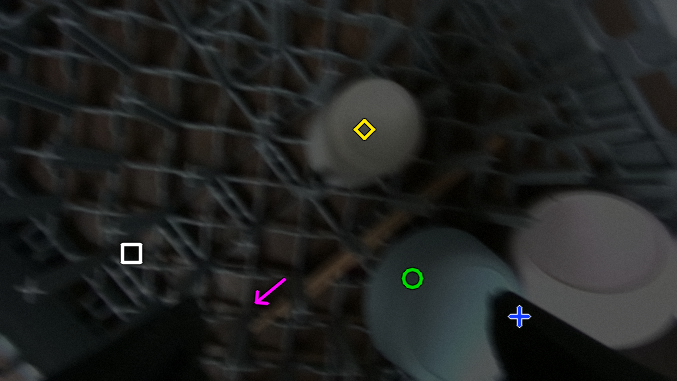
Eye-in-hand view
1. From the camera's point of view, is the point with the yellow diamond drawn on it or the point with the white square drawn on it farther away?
The point with the white square drawn on it is further.
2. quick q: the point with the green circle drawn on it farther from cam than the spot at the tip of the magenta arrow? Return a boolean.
False
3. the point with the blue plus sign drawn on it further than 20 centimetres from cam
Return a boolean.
False
